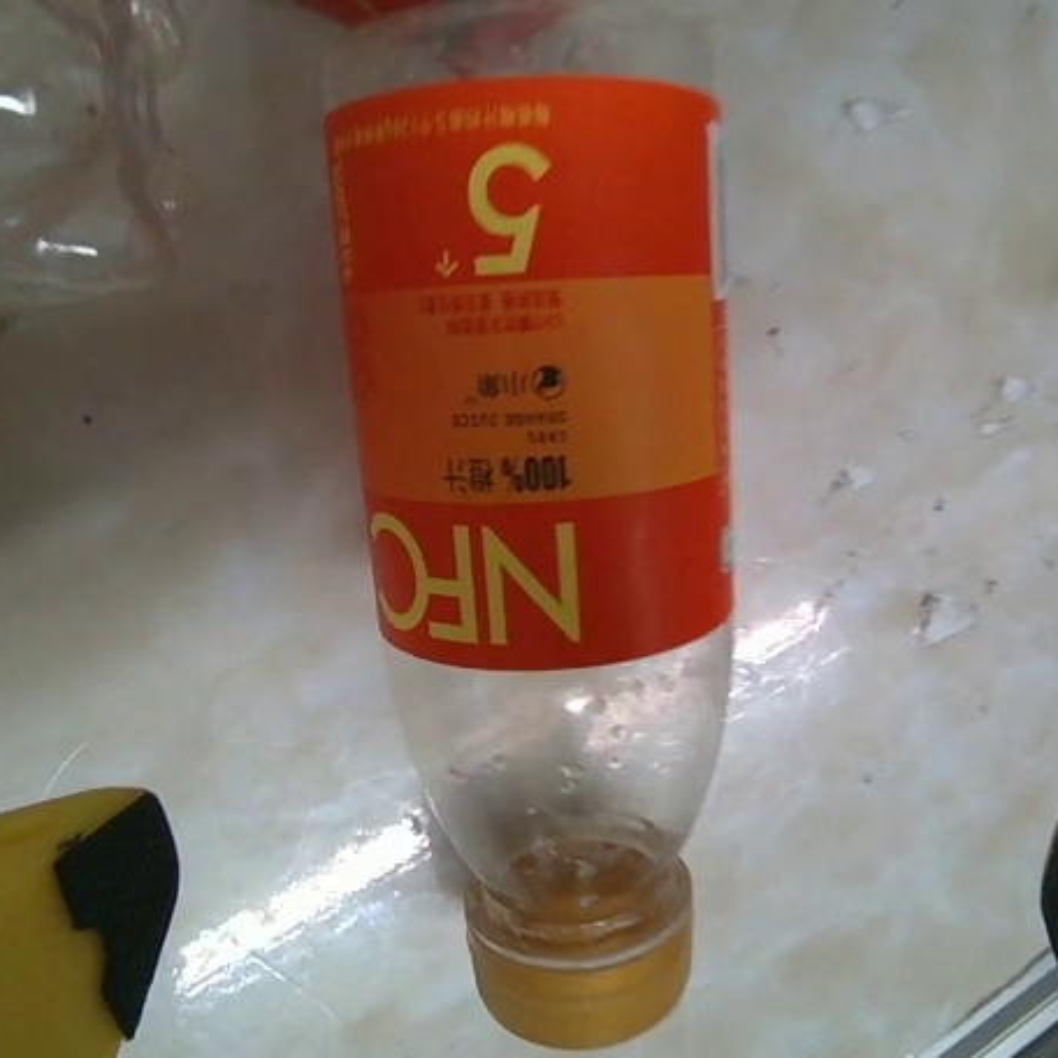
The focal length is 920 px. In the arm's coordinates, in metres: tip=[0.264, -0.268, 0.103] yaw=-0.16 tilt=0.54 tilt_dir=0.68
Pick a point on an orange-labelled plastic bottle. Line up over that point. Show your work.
Orange-labelled plastic bottle: at (537, 363)
Where the gripper would land: (511, 736)
Gap right in the picture ≈ 0.001 m
Gap up in the picture ≈ 0.052 m
Picture right, in the arm's axes = (cos(yaw), sin(yaw)) = (cos(-0.16), sin(-0.16)) = (0.987, -0.159)
Picture up, in the arm's axes = (-sin(yaw), cos(yaw)) = (0.159, 0.987)
Move = gap right × picture right + gap up × picture up = 0.001 × (0.987, -0.159) + 0.052 × (0.159, 0.987) = (0.009, 0.051) m
Goal = tip + move = (0.264, -0.268) + (0.009, 0.051) = (0.273, -0.217) m
Length of the move = √(0.009² + 0.051²) = 0.052 m
Lined up before moving (within 0.02 m)? 0.052 ≥ 0.02, so no
